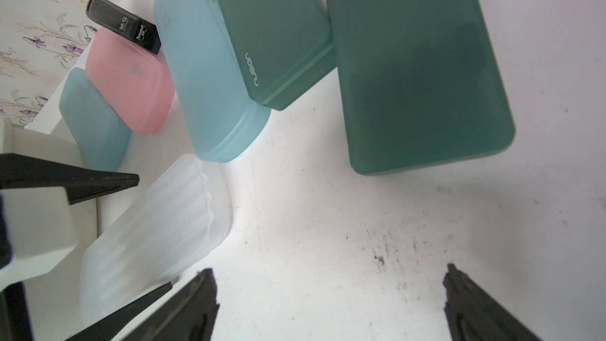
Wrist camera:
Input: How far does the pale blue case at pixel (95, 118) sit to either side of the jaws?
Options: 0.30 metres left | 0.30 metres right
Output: 0.30 metres left
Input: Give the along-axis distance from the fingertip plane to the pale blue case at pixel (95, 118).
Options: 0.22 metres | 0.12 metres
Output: 0.22 metres
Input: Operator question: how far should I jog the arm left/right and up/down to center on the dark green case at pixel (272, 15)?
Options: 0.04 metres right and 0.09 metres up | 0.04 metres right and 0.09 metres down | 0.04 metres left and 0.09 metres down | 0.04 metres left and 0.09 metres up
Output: 0.04 metres left and 0.09 metres up
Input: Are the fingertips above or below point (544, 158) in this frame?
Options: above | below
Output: below
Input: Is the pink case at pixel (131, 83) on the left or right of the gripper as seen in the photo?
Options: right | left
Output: left
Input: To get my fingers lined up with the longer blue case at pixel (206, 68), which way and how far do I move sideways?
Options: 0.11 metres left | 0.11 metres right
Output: 0.11 metres left
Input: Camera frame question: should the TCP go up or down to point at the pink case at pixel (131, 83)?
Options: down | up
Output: up
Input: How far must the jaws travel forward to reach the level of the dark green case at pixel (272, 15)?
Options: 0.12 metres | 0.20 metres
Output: 0.12 metres
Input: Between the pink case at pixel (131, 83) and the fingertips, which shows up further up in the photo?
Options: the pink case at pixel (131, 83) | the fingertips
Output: the pink case at pixel (131, 83)
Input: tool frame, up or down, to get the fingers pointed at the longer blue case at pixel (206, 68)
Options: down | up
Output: up
